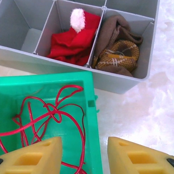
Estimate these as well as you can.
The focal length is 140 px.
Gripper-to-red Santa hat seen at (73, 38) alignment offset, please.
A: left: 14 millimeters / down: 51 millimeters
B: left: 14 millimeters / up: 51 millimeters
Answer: B
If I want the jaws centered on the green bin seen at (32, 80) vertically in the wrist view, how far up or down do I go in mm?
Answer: up: 17 millimeters
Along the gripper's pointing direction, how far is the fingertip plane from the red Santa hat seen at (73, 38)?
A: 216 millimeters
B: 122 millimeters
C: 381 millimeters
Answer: B
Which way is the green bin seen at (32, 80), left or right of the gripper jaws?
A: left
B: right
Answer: A
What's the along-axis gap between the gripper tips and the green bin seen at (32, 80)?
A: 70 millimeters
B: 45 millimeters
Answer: A
